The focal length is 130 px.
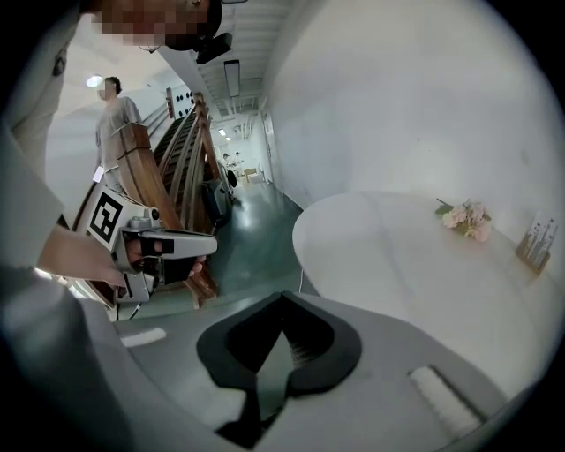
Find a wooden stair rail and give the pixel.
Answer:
(142, 173)

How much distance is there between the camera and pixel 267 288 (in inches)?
41.88

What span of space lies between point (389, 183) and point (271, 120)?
104.96 inches

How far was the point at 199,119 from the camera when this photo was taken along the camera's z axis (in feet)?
5.699

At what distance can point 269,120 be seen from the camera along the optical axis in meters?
2.361

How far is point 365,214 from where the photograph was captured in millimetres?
328

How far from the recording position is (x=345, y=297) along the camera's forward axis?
0.155m

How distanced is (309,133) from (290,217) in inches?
46.81

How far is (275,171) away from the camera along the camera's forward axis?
3142 mm

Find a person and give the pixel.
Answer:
(115, 106)

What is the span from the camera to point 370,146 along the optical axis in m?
0.609

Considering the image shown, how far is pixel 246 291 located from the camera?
3.460 ft

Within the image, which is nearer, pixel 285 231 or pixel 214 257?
pixel 214 257

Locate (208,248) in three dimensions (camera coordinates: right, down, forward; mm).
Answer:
(-102, 33, 167)

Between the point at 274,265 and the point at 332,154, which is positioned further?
the point at 274,265

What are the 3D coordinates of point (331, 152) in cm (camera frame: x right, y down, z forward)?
(39.1, -58.6, 97.0)

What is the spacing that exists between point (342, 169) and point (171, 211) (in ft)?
3.994

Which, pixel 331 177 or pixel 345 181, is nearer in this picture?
pixel 345 181

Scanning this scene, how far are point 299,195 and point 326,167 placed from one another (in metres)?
0.908
